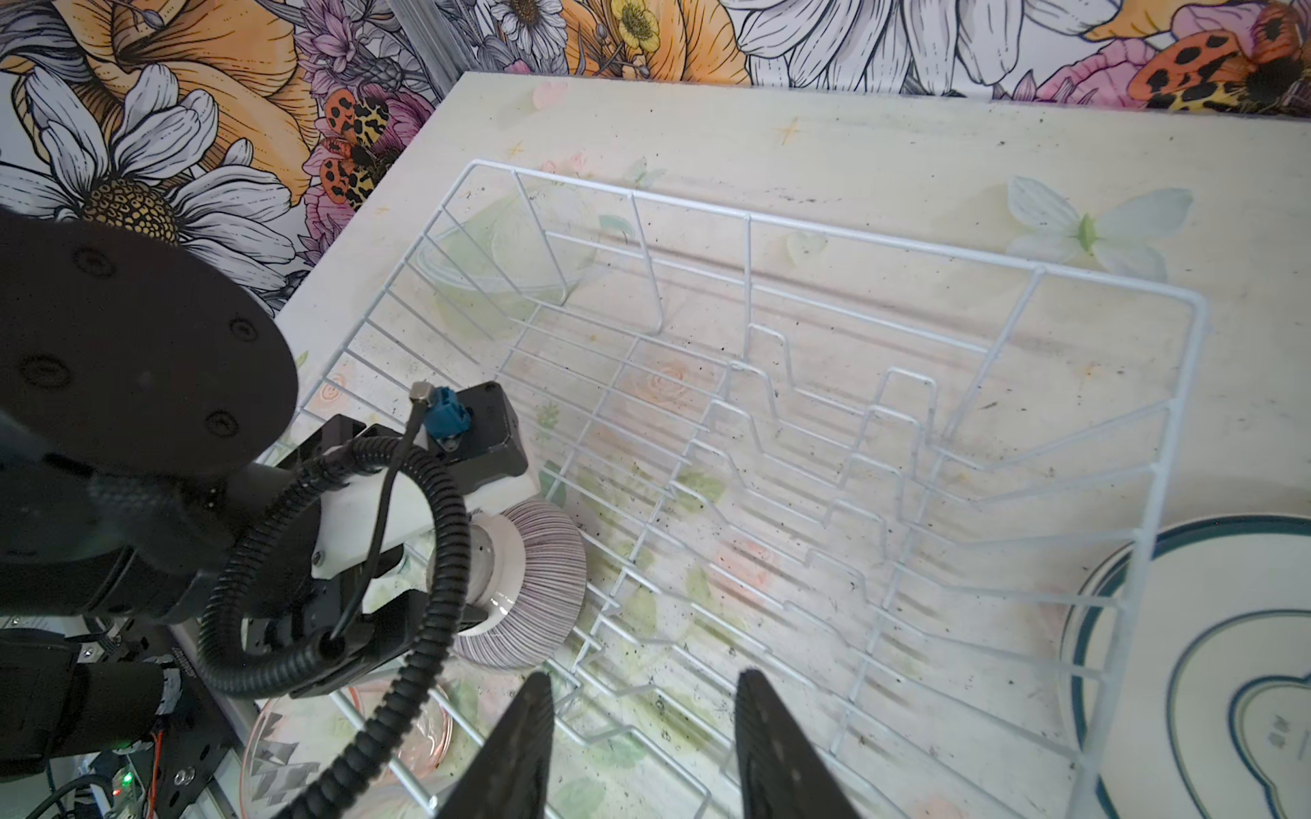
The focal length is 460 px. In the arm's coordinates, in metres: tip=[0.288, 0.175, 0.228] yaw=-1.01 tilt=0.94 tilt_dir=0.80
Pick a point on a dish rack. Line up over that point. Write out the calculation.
Dish rack: pixel (853, 433)
Where the gripper would land: (746, 671)
Error right in the picture ~ 0.088 m
Error up in the picture ~ 0.138 m
Picture right, in the arm's axes = (cos(yaw), sin(yaw)) = (cos(-1.01), sin(-1.01)) = (0.532, -0.847)
Picture up, in the arm's axes = (-sin(yaw), cos(yaw)) = (0.847, 0.532)
Move = error right * picture right + error up * picture up = 0.088 * (0.532, -0.847) + 0.138 * (0.847, 0.532) = (0.164, -0.001) m
New position = tip + move = (0.288, 0.175) + (0.164, -0.001) = (0.452, 0.174) m
Length of the move = sqrt(0.164**2 + (-0.001)**2) = 0.164 m
Already lined up (within 0.02 m)? 0.164 >= 0.02, so no
